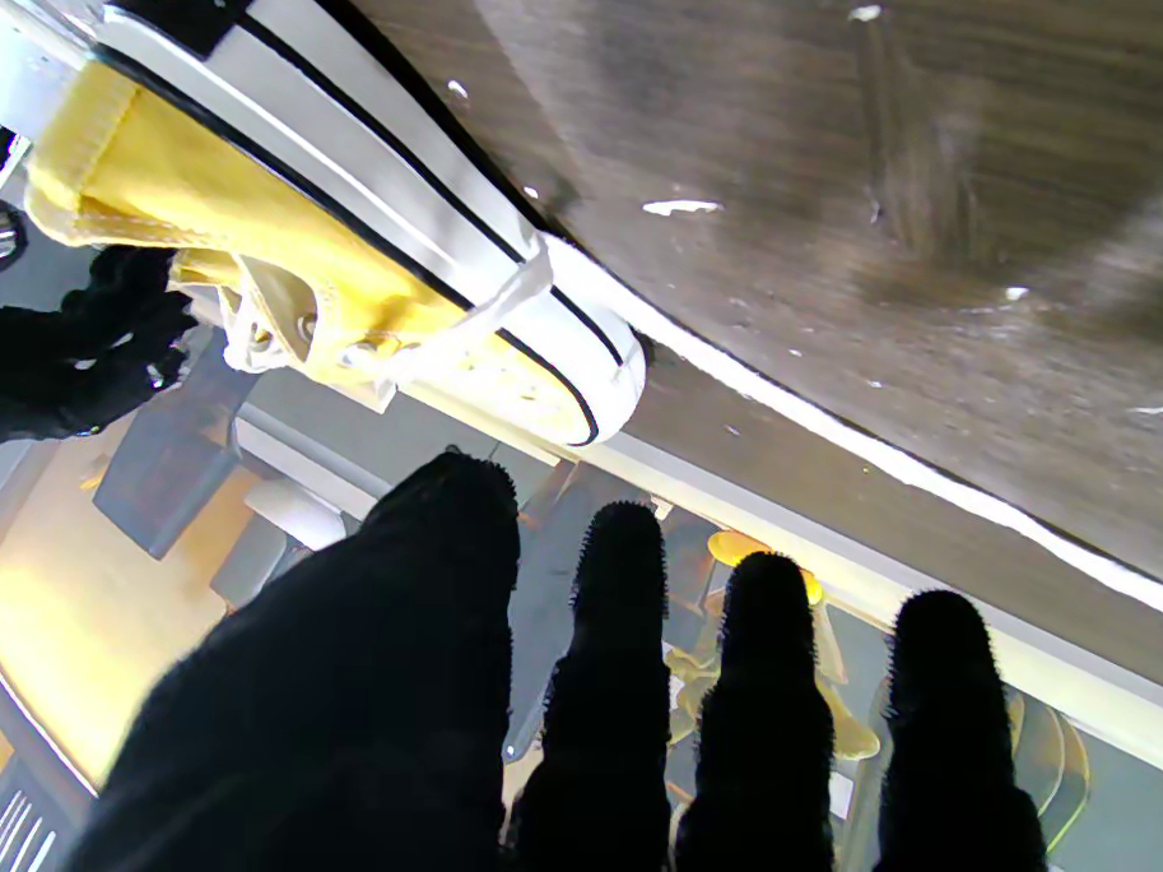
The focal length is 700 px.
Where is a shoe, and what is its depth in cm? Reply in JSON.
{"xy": [259, 143], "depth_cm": 14.8}
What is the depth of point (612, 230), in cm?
19.3
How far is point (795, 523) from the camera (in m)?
0.515
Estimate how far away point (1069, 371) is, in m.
0.143
